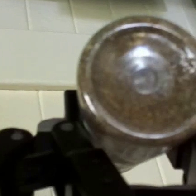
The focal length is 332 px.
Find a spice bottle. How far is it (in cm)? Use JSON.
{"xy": [147, 79], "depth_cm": 11.5}
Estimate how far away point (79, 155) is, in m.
0.101
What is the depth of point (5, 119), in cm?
45.3
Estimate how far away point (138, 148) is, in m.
0.109
